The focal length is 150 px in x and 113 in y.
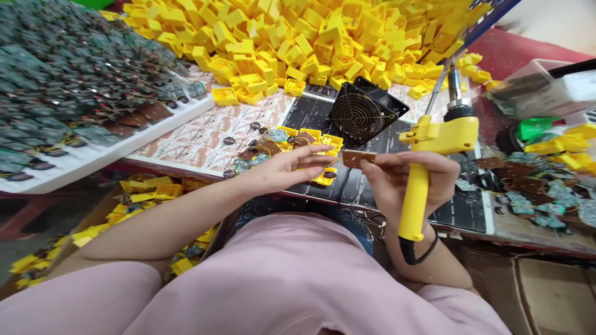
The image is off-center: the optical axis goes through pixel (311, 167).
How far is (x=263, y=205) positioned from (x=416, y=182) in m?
0.390

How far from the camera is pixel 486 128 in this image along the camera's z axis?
42.1 centimetres

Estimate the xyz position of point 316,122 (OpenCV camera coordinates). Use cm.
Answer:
(1.1, -14.1, 34.7)

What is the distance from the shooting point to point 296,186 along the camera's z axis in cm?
28.2

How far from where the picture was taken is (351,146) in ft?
1.094

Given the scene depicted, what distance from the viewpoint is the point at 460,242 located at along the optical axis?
0.666 metres

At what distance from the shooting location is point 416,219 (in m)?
0.131

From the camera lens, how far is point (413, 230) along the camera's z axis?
130 millimetres

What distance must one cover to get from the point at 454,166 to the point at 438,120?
418mm

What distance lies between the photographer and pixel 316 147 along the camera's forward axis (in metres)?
0.199

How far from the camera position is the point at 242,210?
0.433m

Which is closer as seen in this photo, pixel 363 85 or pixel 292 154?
pixel 292 154

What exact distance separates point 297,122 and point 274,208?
1.011ft

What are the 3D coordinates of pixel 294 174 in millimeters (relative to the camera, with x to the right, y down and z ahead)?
(-20, 11, 172)

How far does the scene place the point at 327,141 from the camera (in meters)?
0.311

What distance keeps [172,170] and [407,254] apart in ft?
1.240

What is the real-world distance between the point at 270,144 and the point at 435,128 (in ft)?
0.758

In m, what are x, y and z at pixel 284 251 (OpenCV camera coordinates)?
(-0.035, 0.142, 0.188)

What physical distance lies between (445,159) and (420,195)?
0.149 ft
